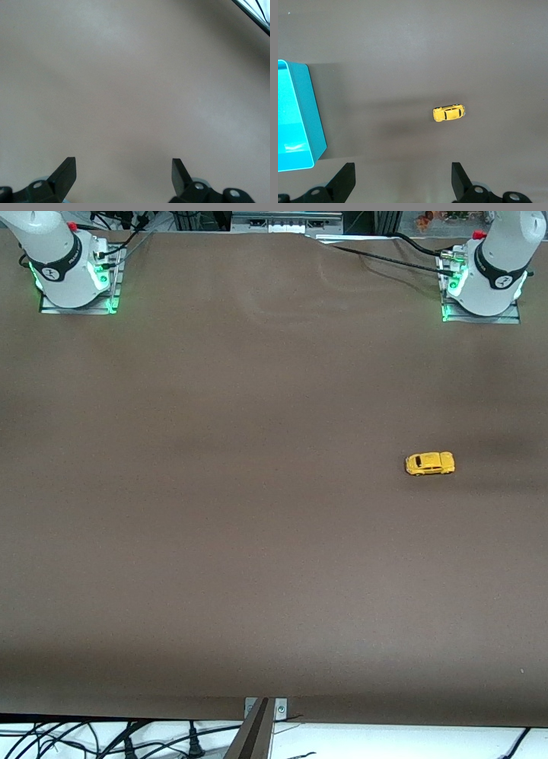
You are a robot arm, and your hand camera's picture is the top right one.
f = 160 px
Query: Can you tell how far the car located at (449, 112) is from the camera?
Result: In camera coordinates, the car located at (449, 112) has a depth of 21.0 in.
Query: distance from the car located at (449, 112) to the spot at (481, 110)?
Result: The 3D distance between the car located at (449, 112) and the spot at (481, 110) comes to 5.2 in.
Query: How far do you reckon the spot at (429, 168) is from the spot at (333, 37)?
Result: The vector from the spot at (429, 168) to the spot at (333, 37) has a length of 22.0 in.
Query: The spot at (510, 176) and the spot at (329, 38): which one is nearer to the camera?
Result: Of the spot at (510, 176) and the spot at (329, 38), the shallower in depth is the spot at (329, 38).
